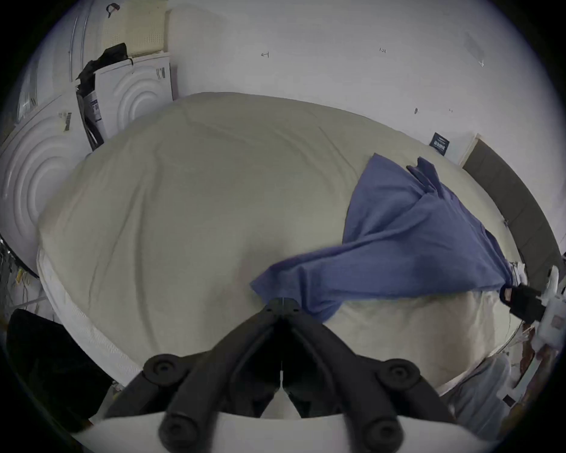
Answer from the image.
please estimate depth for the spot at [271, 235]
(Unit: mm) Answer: 198
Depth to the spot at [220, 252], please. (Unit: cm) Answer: 17.7
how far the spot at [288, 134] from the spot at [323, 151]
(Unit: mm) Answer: 105
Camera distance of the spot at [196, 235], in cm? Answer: 18.5
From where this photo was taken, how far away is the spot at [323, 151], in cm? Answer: 34.4
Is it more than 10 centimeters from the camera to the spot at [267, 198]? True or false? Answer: true
